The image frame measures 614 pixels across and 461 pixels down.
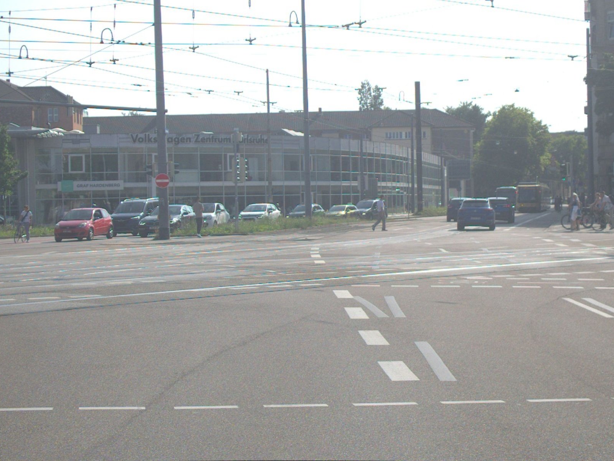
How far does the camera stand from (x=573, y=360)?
13.2 m

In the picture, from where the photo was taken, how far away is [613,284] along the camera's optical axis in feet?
76.3

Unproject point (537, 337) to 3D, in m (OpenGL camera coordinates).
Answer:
(2.67, -1.23, -15.33)

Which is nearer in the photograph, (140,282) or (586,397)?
(586,397)

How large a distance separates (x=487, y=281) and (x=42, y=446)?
15.9m

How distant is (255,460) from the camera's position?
798 cm

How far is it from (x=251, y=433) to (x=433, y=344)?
5.88 m

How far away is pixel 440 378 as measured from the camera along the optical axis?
1186 centimetres

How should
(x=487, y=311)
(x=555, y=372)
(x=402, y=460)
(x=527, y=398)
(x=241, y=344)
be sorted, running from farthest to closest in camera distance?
1. (x=487, y=311)
2. (x=241, y=344)
3. (x=555, y=372)
4. (x=527, y=398)
5. (x=402, y=460)

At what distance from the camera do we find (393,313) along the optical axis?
1785cm

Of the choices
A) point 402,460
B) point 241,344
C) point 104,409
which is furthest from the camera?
point 241,344

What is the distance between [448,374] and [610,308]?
739 cm

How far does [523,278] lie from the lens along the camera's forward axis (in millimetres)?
24170

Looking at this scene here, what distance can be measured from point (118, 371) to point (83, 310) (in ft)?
20.0

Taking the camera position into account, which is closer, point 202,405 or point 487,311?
point 202,405

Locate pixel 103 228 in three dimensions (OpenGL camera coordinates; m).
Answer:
(-9.06, 0.11, -58.25)

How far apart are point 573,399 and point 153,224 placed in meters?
50.3

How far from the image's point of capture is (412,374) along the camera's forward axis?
1218cm

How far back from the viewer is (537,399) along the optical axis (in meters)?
10.6

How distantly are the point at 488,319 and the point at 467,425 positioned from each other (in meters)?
8.06

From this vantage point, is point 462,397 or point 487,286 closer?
point 462,397

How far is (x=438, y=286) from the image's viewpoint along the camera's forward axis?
2247 centimetres

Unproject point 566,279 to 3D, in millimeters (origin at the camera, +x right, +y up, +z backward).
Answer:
(4762, -884, -24185)
